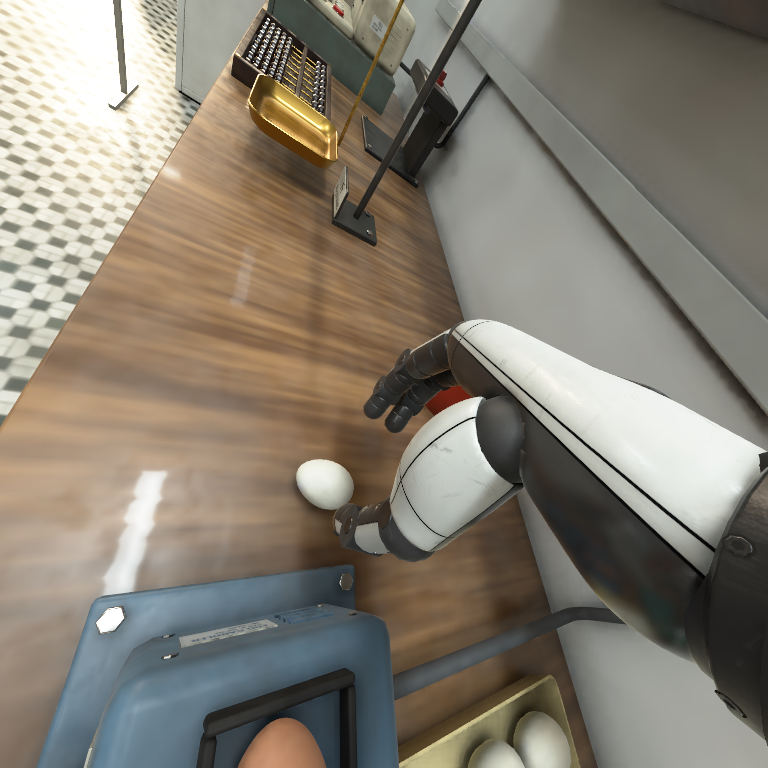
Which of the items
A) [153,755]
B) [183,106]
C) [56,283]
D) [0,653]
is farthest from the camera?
[183,106]

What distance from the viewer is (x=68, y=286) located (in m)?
0.998

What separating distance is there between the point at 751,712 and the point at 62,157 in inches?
82.49

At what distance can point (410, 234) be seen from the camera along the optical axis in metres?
0.738

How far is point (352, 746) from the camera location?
0.134 metres

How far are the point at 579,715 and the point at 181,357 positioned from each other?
0.633 m

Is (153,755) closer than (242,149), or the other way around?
(153,755)

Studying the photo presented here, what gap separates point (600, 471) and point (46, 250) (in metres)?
1.647

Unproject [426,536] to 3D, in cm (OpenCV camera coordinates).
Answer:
(1.7, 6.2, 11.6)

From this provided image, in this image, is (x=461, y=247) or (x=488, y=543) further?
(x=461, y=247)

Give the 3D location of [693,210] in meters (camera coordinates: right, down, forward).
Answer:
(0.408, -0.228, 0.373)

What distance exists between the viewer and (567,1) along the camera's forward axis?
2.066ft

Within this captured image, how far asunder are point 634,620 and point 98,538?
299 millimetres

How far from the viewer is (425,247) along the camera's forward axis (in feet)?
2.471

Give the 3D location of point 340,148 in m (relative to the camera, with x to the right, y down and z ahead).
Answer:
(-0.114, -0.617, 0.743)

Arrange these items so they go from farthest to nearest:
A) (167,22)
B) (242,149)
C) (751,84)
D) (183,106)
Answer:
(167,22)
(183,106)
(242,149)
(751,84)

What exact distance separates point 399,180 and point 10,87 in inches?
70.94

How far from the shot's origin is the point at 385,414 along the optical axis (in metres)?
0.405

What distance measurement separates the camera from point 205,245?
36.7cm

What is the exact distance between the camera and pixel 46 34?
145.3cm

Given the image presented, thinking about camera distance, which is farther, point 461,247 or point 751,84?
point 461,247

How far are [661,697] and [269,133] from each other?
0.895 metres

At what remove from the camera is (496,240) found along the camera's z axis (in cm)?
65.5
